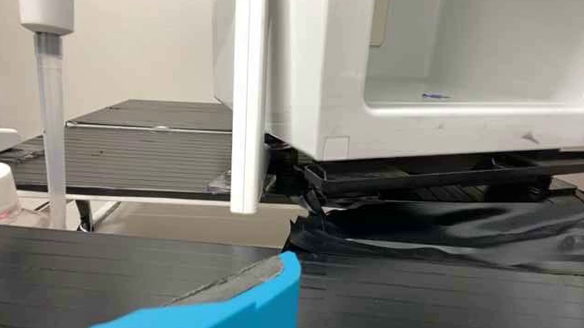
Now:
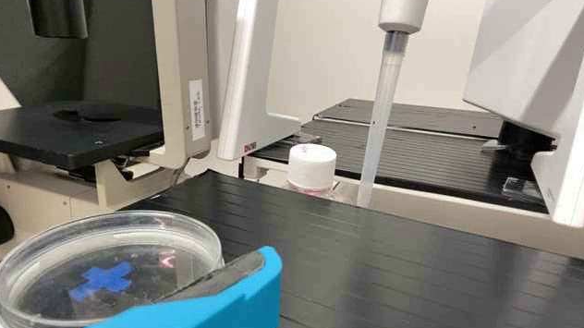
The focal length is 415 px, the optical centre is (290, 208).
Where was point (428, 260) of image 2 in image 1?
[70, 278]
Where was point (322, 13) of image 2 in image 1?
[96, 9]
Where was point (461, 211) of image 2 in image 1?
[175, 210]
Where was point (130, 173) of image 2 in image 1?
out of view
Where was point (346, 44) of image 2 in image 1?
[128, 42]
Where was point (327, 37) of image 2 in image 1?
[106, 34]
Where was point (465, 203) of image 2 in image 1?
[177, 203]
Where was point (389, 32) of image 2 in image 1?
[37, 34]
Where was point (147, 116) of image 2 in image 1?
out of view
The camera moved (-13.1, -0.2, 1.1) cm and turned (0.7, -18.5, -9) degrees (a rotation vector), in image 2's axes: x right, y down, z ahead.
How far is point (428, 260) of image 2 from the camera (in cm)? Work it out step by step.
In image 1: (70, 278)
Lens distortion: small
Corrected for the turn = (70, 278) rotated by (-0.7, 18.5, 9) degrees = (213, 254)
Disparity in x = 213 − 428 = -215 px
Pixels from centre = 213 − 290 = -77 px
Depth = (focal length × move right − pixels from centre × move ahead) / disparity = (415 × (-13.1) − (-77) × 1.1) / (-215) = (-5436.5 − (-84.7)) / (-215) = -5351.8 / (-215) = 24.9 cm
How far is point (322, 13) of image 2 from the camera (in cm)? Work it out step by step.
In image 1: (96, 9)
Lens distortion: small
Corrected for the turn = (96, 9) rotated by (-0.7, 18.5, 9) degrees = (272, 15)
Disparity in x = 272 − 322 = -50 px
Pixels from centre = 272 − 290 = -18 px
Depth = (focal length × move right − pixels from centre × move ahead) / disparity = (415 × (-13.1) − (-18) × 1.1) / (-50) = (-5436.5 − (-19.8)) / (-50) = -5416.7 / (-50) = 108.3 cm
